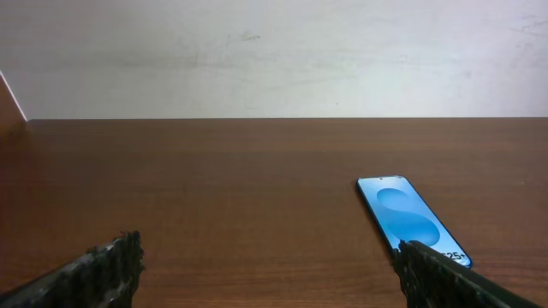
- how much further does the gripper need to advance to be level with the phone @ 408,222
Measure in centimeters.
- 19.2 cm
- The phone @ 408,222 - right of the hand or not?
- yes
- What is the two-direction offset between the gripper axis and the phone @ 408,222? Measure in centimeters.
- right 16.1 cm / down 14.7 cm
